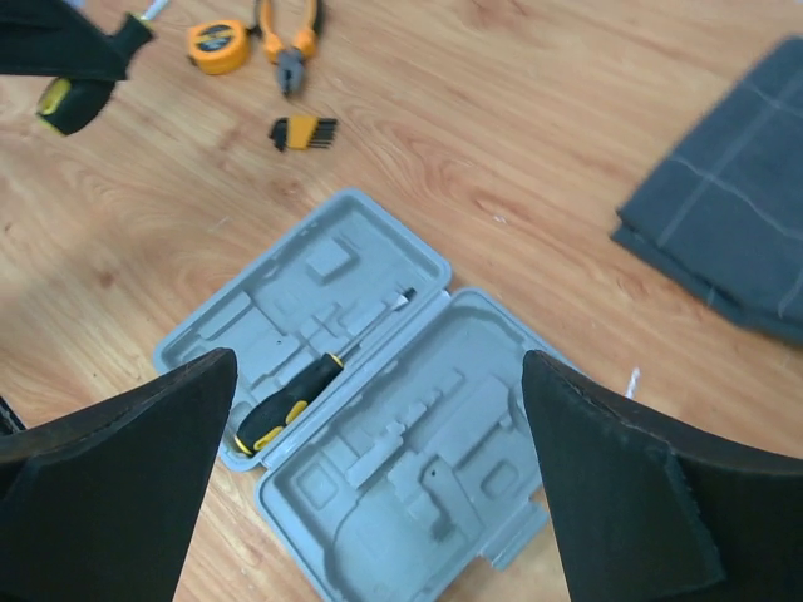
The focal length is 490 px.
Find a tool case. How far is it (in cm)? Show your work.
Pixel: (405, 477)
Endpoints: (257, 260), (513, 559)
Size in the image = √((513 − 257)² + (559 − 260)²) = 394 px
Actual size ≈ 26.2 cm
Depth = focal length × actual size / size in the image = 490 × 26.2 / 394 = 32.6 cm
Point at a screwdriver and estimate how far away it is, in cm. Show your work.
Pixel: (280, 408)
Endpoints: (239, 446), (405, 290)
Size in the image = √((405 − 239)² + (446 − 290)²) = 228 px
Actual size ≈ 15.5 cm
Depth = focal length × actual size / size in the image = 490 × 15.5 / 228 = 33.3 cm
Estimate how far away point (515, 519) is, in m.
0.273
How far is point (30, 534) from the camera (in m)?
0.067
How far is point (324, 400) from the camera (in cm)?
31.9
